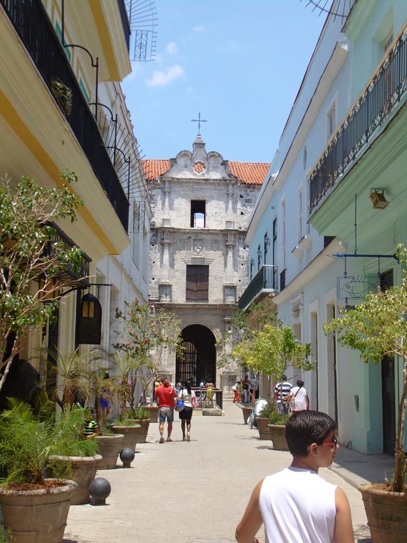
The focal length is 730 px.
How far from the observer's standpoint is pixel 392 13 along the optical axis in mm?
11672

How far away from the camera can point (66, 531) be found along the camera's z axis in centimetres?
718

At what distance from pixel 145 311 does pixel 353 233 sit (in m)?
11.0

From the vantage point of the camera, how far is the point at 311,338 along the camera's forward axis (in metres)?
19.7

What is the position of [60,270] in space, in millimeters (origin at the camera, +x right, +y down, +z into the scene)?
(-1414, -14, 7262)

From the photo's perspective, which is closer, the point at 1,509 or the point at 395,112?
the point at 1,509

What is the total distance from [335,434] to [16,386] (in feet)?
19.9

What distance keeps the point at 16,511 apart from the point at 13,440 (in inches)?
24.1

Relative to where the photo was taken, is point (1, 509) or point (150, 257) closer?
point (1, 509)

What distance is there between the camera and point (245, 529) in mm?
3088

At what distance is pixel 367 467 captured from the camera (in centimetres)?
1179

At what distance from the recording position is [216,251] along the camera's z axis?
4262cm

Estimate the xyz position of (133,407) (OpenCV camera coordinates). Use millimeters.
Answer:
(-1639, 3191, 17203)

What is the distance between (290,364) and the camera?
19.6 meters

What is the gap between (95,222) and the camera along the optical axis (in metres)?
11.9

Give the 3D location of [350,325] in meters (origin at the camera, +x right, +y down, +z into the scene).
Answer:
(1.50, 0.55, 7.46)

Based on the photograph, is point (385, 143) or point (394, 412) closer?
point (385, 143)

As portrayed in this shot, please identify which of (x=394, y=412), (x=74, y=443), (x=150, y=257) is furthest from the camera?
(x=150, y=257)

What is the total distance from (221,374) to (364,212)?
30.1 metres

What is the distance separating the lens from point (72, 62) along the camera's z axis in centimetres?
1195

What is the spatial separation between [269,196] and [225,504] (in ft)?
65.7

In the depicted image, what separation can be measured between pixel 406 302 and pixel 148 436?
13.5 meters

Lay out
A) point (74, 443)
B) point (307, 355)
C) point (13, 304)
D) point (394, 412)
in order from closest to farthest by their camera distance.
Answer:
1. point (13, 304)
2. point (74, 443)
3. point (394, 412)
4. point (307, 355)
